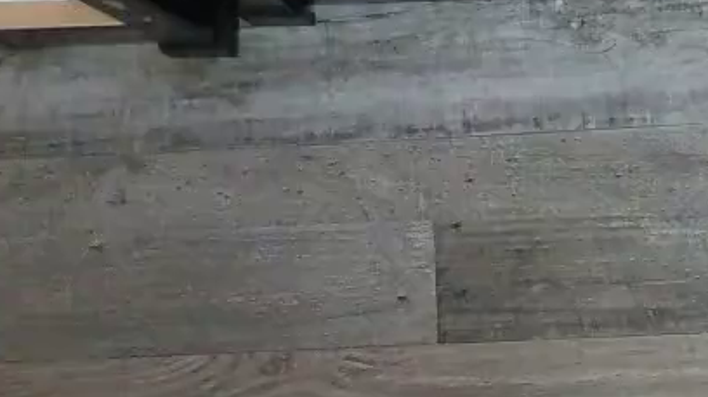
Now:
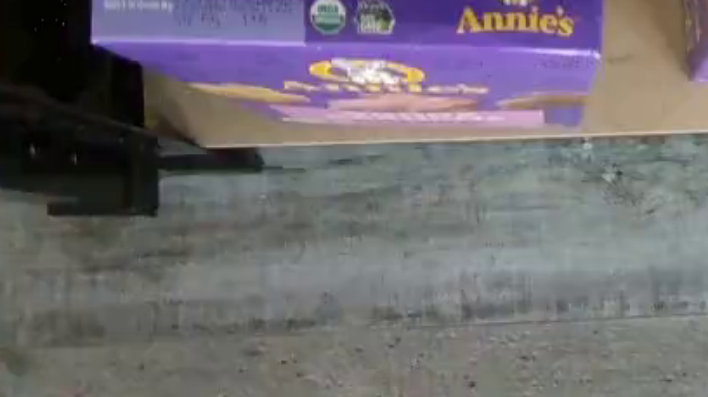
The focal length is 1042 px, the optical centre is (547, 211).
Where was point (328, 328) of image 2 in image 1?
[363, 139]
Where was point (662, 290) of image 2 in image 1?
[614, 109]
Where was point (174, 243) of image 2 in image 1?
[250, 77]
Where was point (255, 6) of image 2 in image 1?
out of view
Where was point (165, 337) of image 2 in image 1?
[243, 145]
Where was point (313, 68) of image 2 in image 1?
out of view
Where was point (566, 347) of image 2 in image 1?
[541, 152]
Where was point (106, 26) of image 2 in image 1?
out of view
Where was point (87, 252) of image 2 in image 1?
[185, 84]
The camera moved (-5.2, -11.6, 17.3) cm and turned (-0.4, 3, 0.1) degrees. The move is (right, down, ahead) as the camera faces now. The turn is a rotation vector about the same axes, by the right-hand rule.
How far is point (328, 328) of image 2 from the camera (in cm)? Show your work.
Same point in image 1: (363, 139)
Lens distortion: small
With the camera's turn undone = (363, 139) rotated by (0.4, -3, -0.1) degrees = (306, 131)
Shift in y = 131 - 328 = -197 px
Pixels from centre = 131 - 211 = -80 px
Depth = (focal length * move down - pixels from centre * move ahead) / shift = (1042 * (-11.6) - (-80) * 17.3) / (-197) = (-12087.2 - (-1384)) / (-197) = -10703.2 / (-197) = 54.3 cm
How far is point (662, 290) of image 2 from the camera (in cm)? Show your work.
Same point in image 1: (614, 109)
Lens distortion: small
With the camera's turn undone = (614, 109) rotated by (0.4, -3, -0.1) degrees = (559, 102)
Shift in y = 102 - 290 = -188 px
Pixels from centre = 102 - 211 = -109 px
Depth = (focal length * move down - pixels from centre * move ahead) / shift = (1042 * (-11.6) - (-109) * 17.3) / (-188) = (-12087.2 - (-1885.7)) / (-188) = -10201.5 / (-188) = 54.3 cm
